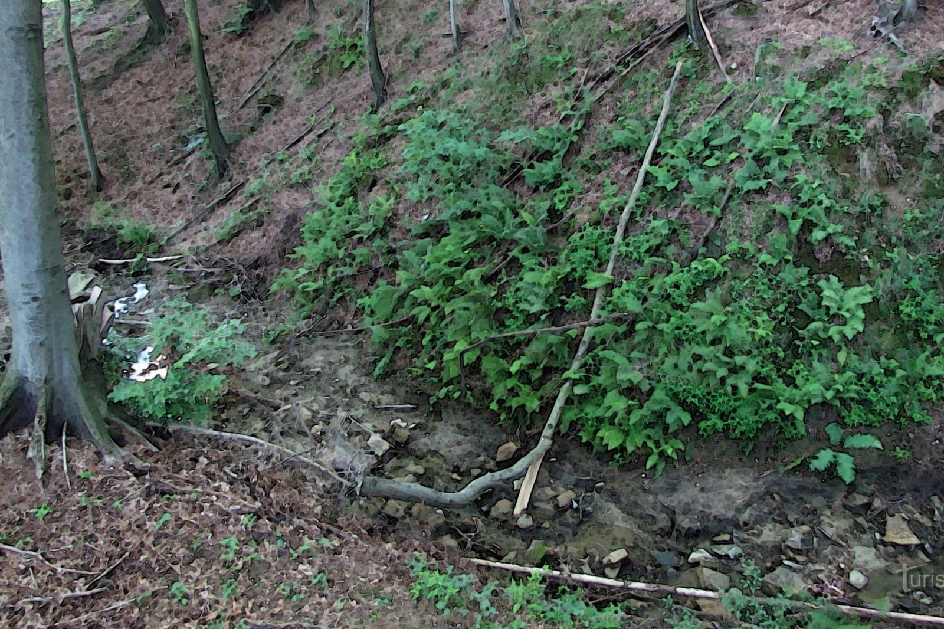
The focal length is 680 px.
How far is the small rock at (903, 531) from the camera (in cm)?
546.9
